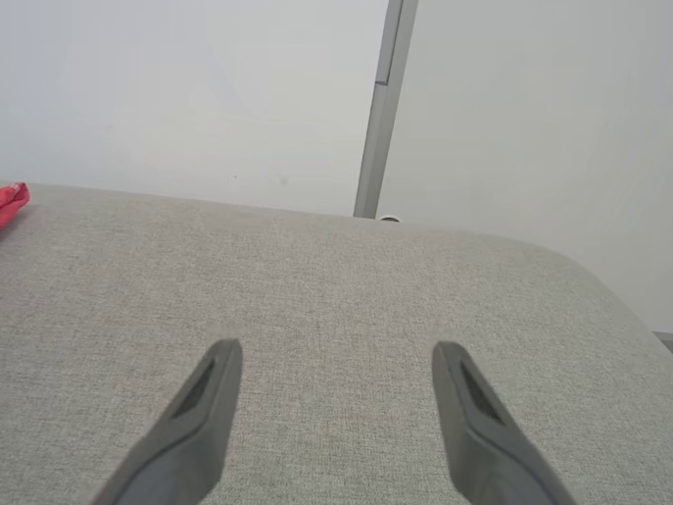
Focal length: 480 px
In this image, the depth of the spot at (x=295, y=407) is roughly 234 mm.
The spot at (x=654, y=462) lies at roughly 251 mm from the camera.
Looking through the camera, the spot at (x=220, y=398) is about 91 mm away.
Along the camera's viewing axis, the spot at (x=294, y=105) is 604 mm out.
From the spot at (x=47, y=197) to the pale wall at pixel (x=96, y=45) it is 256 mm.
